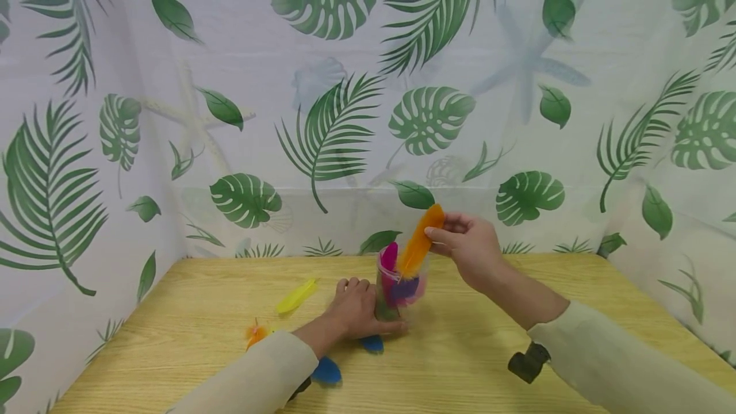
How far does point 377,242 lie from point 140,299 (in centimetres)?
49.2

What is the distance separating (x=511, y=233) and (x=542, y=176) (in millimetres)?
158

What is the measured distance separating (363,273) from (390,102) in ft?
1.258

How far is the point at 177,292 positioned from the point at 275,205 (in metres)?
0.278

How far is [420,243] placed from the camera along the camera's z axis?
1.394ft

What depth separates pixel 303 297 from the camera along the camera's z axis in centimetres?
58.4

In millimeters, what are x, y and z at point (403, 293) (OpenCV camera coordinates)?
(75, 161, 496)

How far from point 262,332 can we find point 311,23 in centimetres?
56.4

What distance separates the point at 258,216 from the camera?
2.135 feet

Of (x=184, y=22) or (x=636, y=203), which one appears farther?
(x=636, y=203)

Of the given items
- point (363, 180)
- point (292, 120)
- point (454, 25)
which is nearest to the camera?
point (454, 25)

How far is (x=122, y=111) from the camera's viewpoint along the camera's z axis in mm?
503

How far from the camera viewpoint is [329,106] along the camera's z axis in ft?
1.696

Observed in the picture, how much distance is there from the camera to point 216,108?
52.4 centimetres

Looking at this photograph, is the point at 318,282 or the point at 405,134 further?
the point at 318,282

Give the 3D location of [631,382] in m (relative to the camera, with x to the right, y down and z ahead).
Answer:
(0.232, 0.166, 0.253)

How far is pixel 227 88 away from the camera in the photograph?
0.508m

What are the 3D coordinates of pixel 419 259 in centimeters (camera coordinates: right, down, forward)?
(8.6, 8.3, 41.9)

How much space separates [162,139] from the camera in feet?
1.844

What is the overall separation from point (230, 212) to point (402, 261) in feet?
1.361

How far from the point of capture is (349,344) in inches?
19.58

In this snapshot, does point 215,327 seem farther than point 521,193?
No

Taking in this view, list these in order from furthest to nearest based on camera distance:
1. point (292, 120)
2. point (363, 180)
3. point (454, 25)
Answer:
point (363, 180)
point (292, 120)
point (454, 25)
